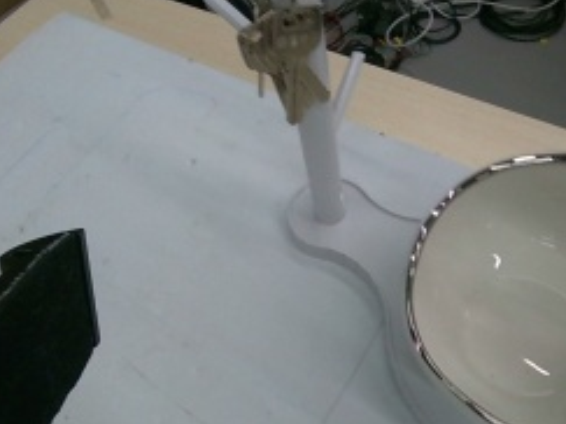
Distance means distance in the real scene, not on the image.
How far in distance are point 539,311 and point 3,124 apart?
465 mm

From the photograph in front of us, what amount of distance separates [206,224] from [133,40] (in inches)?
9.54

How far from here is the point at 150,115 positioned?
44.4 centimetres

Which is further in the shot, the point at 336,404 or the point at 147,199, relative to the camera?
the point at 147,199

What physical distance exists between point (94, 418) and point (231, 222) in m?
0.156

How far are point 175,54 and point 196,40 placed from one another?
0.047 meters

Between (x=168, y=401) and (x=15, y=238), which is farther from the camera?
(x=15, y=238)

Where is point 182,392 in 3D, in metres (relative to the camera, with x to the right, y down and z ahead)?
(-0.061, 0.111, 0.306)

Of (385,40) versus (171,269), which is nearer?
(171,269)

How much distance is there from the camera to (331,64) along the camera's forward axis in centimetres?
46.2

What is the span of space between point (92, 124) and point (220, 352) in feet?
0.819

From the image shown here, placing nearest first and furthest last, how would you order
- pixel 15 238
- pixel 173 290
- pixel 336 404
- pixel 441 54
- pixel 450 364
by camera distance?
pixel 450 364 < pixel 336 404 < pixel 173 290 < pixel 15 238 < pixel 441 54

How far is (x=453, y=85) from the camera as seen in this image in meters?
1.318

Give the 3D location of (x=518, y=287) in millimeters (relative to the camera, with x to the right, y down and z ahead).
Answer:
(130, 42, 279)

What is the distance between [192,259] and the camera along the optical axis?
1.169 ft

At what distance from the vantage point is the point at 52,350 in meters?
0.077

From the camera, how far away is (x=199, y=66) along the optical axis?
47.0cm

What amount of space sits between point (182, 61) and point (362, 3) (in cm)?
114.5

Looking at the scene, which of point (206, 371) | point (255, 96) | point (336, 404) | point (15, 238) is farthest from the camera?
point (255, 96)

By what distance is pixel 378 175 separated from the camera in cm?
36.9

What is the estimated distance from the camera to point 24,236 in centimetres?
39.2

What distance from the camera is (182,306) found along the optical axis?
0.338 meters

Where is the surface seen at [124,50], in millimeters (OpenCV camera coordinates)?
(-156, -159, 501)
